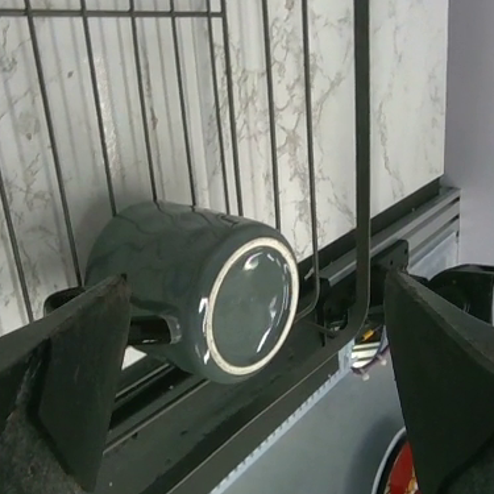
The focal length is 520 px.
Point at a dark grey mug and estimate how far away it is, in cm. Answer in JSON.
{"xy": [211, 272], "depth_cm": 23.8}
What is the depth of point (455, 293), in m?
0.497
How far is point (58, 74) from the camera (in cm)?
28.0
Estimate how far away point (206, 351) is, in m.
0.241
